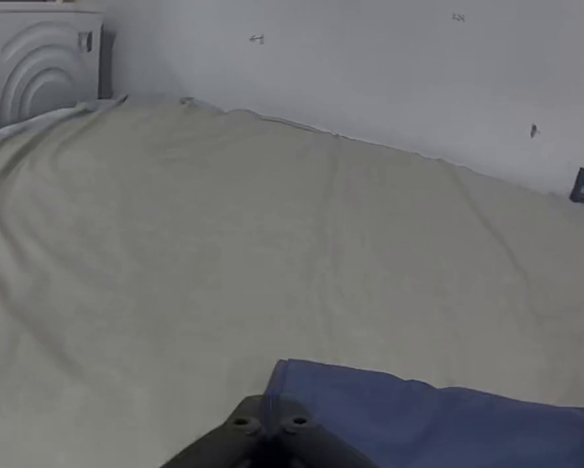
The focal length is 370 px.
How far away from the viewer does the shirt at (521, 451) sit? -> Approx. 0.209 m.
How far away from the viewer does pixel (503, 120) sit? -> Approx. 1.080 m.
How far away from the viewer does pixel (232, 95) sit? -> Approx. 1.277 m.
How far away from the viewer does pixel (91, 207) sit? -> Approx. 0.443 m.
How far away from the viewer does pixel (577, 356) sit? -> Approx. 0.344 m.
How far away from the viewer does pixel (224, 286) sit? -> Approx. 0.361 m.
